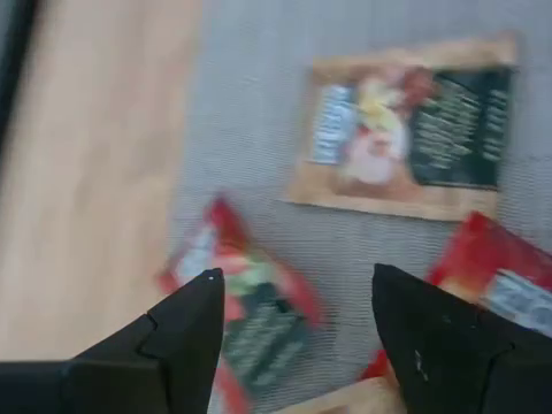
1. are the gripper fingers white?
no, they're black
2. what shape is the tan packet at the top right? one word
rectangular
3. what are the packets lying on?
a grey woven mat or cloth
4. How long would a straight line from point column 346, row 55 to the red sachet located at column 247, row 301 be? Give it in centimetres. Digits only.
11.1
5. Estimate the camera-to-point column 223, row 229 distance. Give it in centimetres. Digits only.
16.3
